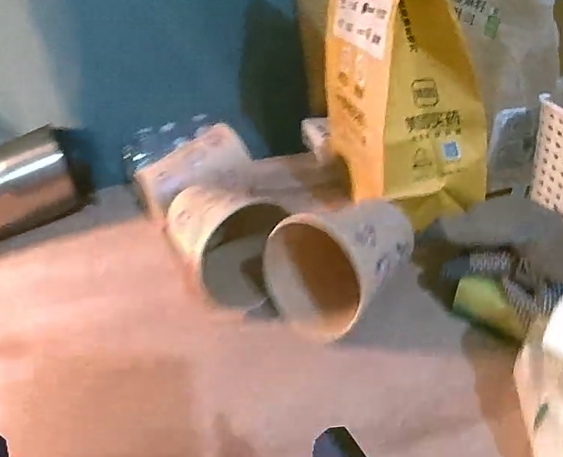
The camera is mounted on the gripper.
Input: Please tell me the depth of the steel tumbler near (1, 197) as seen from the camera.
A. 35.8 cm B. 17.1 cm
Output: A.
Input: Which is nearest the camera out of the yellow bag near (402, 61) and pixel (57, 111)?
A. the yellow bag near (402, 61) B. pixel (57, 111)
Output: A.
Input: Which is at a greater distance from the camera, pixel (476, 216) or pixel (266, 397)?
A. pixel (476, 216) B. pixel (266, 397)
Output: A.
